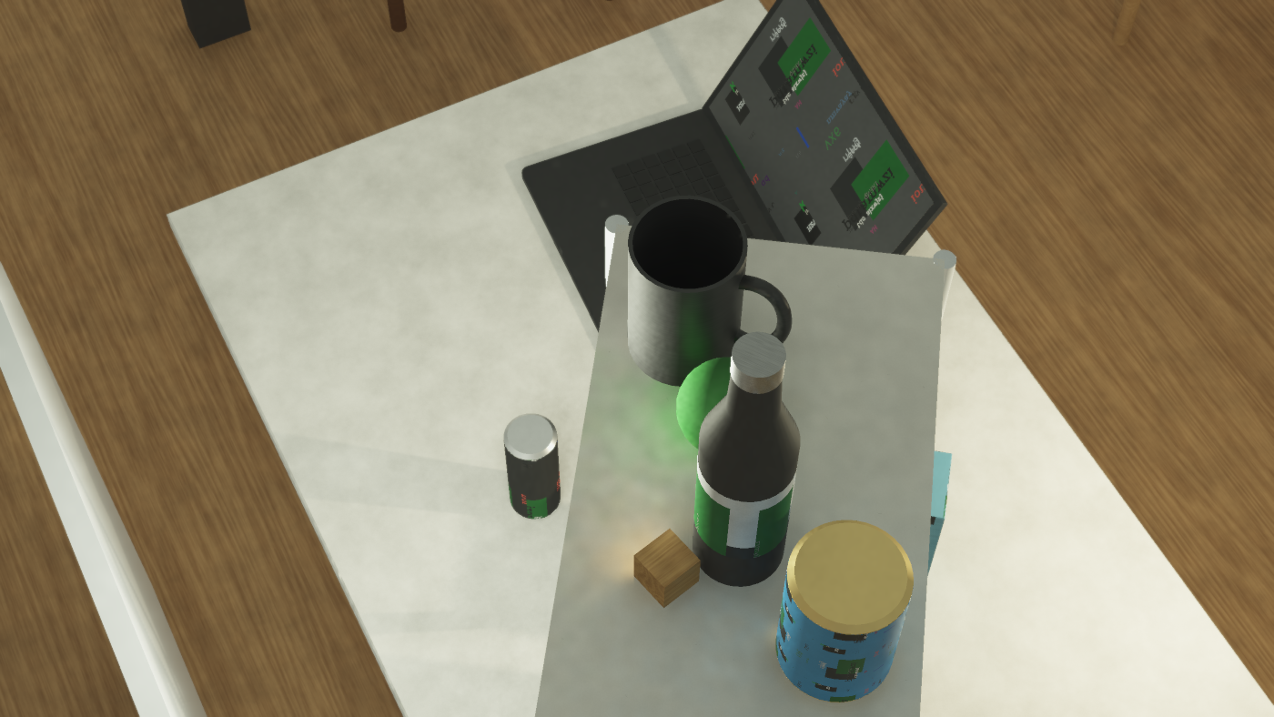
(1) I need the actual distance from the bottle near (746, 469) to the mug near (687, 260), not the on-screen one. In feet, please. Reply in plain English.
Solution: 0.8 ft or so.
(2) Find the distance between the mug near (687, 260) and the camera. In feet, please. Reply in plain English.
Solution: Maybe 4.4 ft.
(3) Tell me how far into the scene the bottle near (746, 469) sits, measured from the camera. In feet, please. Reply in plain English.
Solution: About 3.7 ft.
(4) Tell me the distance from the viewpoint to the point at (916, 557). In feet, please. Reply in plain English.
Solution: Estimated at 4.2 ft.
